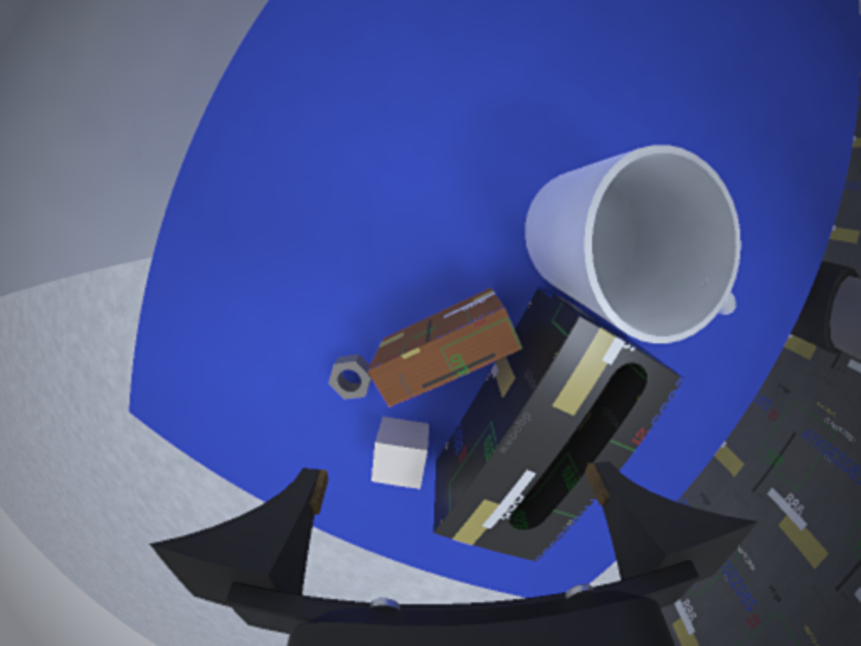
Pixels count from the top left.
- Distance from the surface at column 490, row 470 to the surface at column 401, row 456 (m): 0.07 m
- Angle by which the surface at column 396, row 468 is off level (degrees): 0 degrees
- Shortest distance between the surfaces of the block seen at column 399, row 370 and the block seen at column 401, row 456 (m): 0.04 m
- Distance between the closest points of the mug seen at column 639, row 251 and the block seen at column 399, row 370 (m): 0.03 m
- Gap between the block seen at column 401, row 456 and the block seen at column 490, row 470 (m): 0.01 m
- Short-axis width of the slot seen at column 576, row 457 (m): 0.02 m
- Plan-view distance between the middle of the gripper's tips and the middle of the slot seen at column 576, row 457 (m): 0.08 m
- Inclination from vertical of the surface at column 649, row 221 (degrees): 0 degrees
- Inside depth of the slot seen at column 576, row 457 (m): 0.03 m
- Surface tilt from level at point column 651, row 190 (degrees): 90 degrees
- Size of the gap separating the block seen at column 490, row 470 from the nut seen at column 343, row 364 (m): 0.07 m
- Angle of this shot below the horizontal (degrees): 74 degrees
